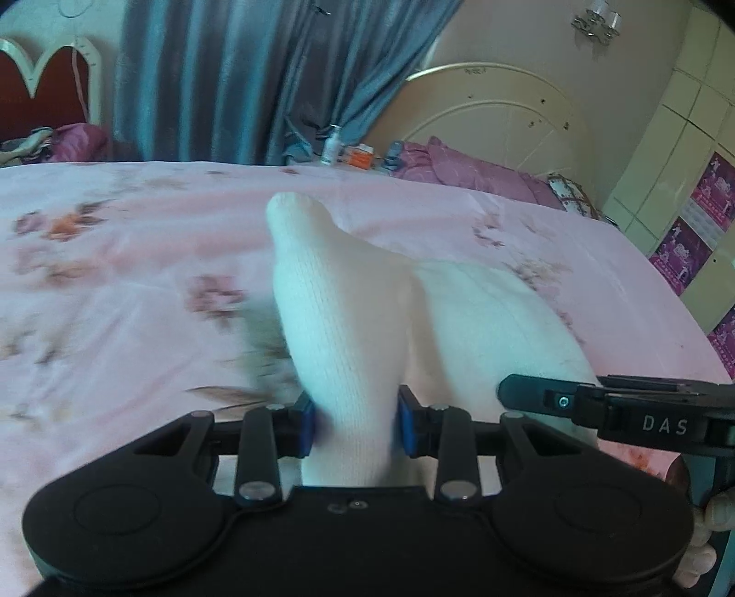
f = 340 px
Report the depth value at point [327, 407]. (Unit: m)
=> 0.136 m.
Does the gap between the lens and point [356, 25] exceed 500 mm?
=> Yes.
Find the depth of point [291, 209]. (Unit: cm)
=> 19.2 cm.
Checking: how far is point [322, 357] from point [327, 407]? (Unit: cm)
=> 2.1 cm.
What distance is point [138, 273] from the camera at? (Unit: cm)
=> 25.9 cm.
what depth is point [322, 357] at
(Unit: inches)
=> 5.6 in.
